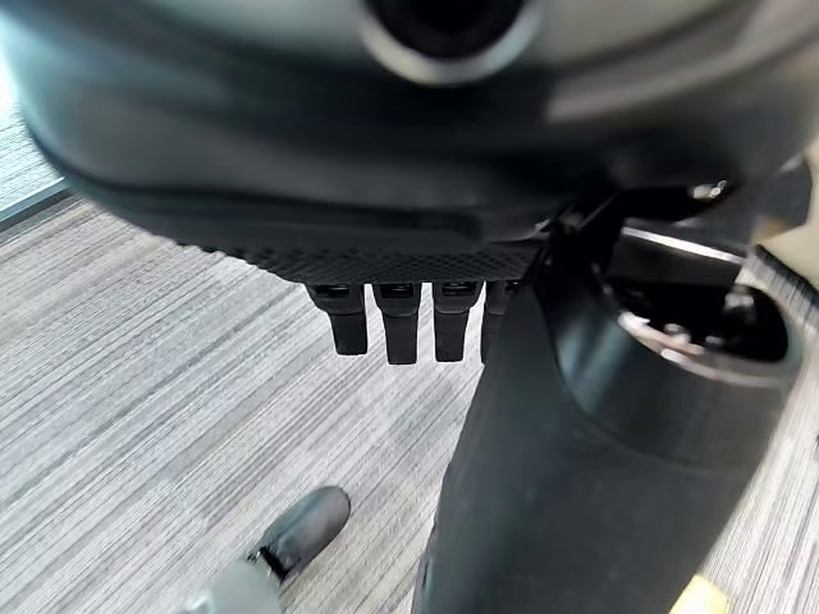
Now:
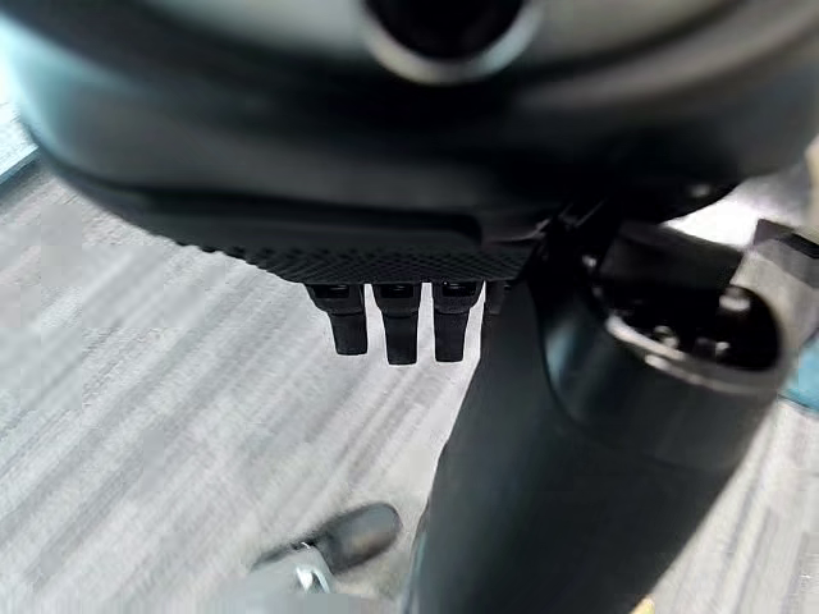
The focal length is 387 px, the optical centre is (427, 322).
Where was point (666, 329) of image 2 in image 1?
on the gripper
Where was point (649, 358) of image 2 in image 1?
moved
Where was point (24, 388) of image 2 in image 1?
[169, 326]
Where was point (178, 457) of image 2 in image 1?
[316, 418]
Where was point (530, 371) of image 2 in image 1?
on the gripper
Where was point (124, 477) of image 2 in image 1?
[265, 429]
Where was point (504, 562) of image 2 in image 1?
on the gripper
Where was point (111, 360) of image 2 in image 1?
[258, 314]
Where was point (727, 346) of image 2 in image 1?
on the gripper
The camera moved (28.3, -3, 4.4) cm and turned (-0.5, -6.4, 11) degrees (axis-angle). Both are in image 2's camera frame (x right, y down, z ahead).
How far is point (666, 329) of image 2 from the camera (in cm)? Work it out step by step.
In image 1: it moves with the camera, so can't triangulate
Depth by eye ~ 5.6 cm
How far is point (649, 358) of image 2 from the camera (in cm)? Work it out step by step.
In image 1: it moved, so can't triangulate
Depth by eye ~ 5.2 cm
